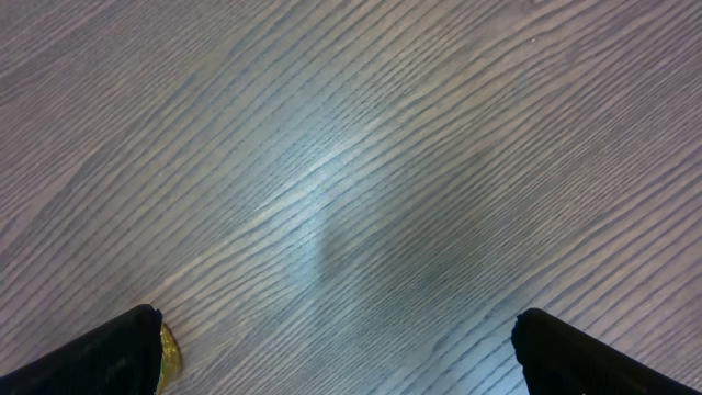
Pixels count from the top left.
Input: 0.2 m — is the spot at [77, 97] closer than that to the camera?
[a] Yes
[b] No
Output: b
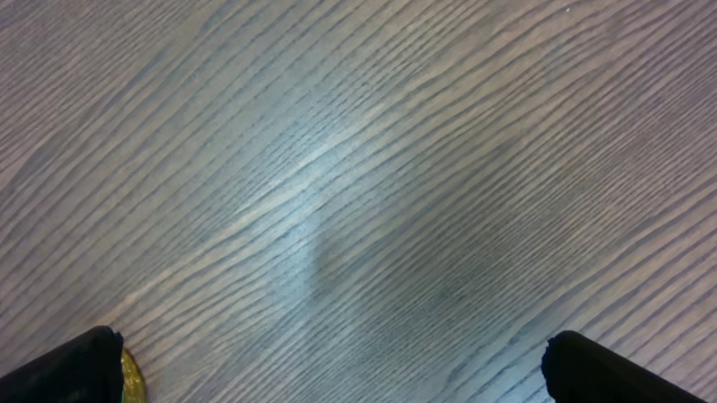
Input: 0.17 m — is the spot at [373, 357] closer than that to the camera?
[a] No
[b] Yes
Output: a
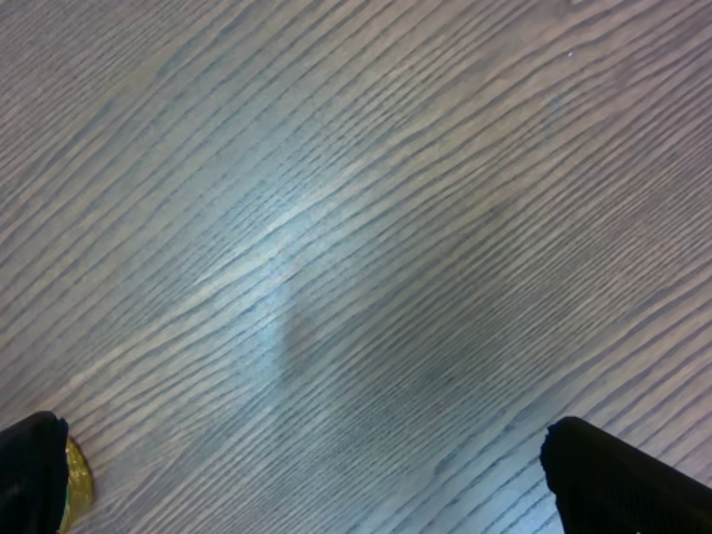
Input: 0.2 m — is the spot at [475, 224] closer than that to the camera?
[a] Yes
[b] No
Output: b
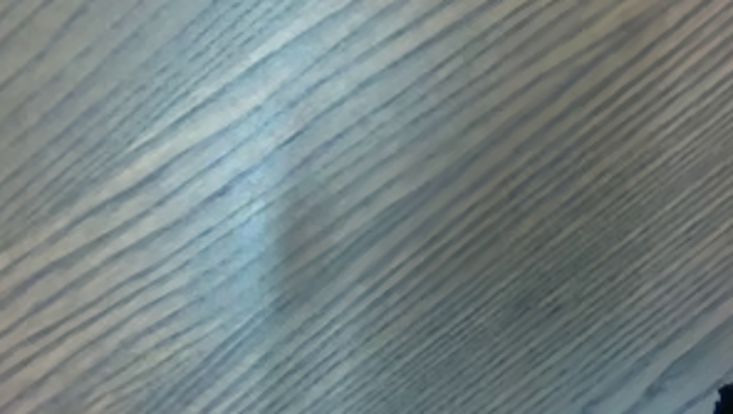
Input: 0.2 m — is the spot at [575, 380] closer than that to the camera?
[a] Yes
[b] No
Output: b
